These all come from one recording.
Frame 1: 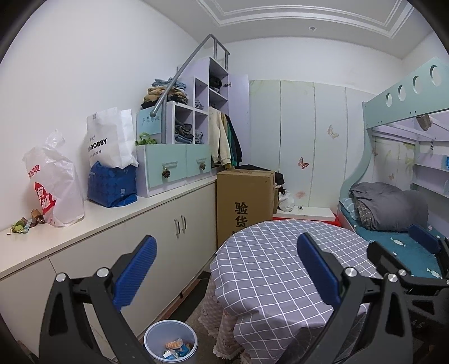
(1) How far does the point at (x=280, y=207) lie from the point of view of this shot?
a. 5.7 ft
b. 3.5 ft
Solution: a.
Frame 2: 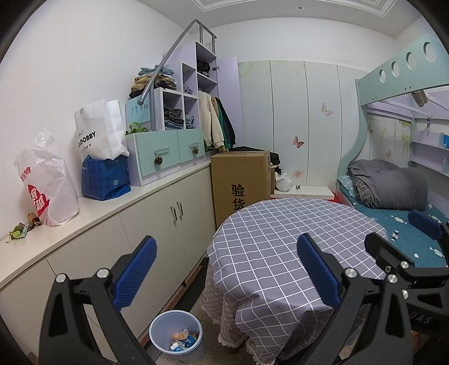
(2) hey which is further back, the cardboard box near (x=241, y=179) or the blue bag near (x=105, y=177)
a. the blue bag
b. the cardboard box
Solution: b.
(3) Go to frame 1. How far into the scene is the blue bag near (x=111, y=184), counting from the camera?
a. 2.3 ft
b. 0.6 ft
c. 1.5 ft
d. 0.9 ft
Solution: a.
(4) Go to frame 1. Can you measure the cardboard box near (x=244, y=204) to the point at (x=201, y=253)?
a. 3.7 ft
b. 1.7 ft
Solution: b.
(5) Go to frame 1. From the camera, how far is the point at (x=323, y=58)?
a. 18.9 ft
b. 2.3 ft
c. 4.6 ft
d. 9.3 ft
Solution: c.
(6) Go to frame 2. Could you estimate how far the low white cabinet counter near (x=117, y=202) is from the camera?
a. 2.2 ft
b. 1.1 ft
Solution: a.
